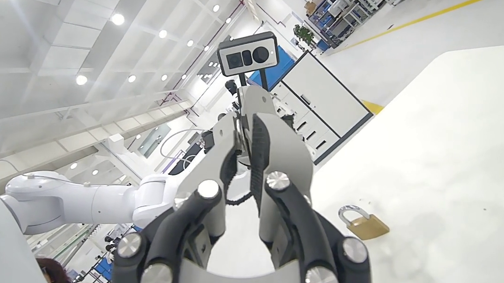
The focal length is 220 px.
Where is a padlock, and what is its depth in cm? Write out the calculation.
Position in the image: (367, 227)
Edge pixels: (342, 206), (378, 236)
Size in the image = √((378 − 342)² + (236 − 206)²) = 47 px
True size ≈ 6.1 cm
Depth = focal length × true size / size in the image = 220 × 6.1 / 47 = 28.6 cm
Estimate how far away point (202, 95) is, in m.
5.822
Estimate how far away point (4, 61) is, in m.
2.700
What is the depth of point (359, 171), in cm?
44.7
